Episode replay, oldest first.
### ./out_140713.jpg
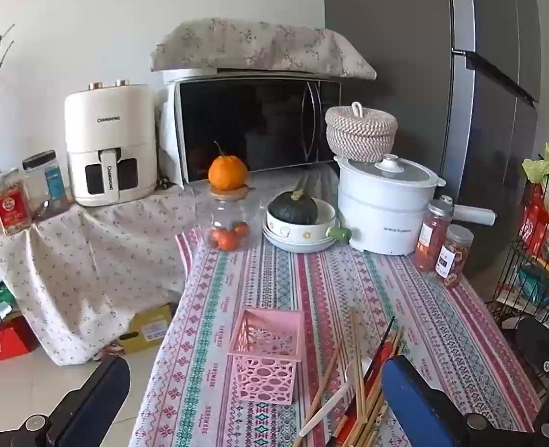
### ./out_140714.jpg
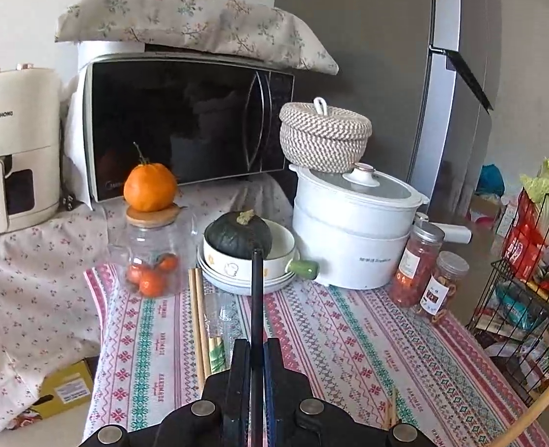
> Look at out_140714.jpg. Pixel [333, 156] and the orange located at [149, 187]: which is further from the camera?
pixel [333, 156]
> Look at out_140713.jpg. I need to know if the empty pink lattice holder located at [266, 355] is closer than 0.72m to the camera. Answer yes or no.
yes
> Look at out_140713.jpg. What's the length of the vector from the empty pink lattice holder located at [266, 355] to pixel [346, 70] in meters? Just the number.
0.758
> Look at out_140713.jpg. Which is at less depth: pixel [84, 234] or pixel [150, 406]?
pixel [150, 406]
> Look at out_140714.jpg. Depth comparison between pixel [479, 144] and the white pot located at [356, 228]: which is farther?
pixel [479, 144]
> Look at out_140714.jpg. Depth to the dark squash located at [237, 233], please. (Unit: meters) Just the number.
0.458
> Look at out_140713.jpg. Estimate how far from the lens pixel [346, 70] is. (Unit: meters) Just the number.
0.749
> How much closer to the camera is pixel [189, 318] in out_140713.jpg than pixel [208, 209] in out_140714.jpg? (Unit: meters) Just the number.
0.221
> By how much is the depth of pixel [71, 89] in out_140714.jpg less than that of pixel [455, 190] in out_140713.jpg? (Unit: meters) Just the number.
0.288
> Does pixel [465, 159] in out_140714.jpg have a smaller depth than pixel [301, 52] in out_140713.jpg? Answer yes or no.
no
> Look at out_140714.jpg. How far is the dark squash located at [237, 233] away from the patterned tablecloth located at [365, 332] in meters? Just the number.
0.250
